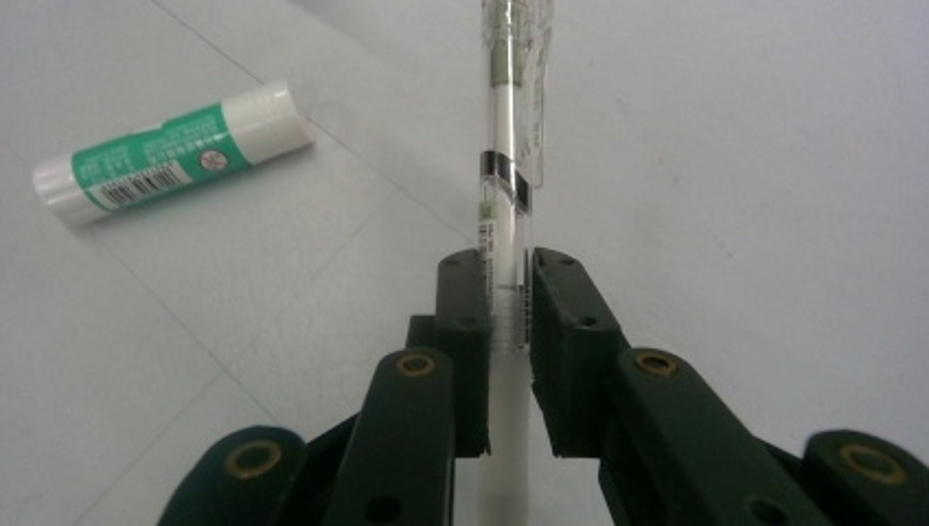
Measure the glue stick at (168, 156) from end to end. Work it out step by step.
True size ~ 9.4 cm
Opposite edges: (44, 201), (296, 111)
Size in pixels = sqrt((296 - 44)**2 + (201 - 111)**2) = 268 px
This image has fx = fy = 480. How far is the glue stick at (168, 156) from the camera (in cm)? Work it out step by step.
Distance = focal length * true size / size in pixels = 480 * 9.4 / 268 = 16.8 cm
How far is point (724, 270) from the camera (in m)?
0.175
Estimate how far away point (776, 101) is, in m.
0.196
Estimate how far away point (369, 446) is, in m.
0.053
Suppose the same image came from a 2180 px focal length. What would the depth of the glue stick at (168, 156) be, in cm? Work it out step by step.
Distance = focal length * true size / size in pixels = 2180 * 9.4 / 268 = 76.5 cm
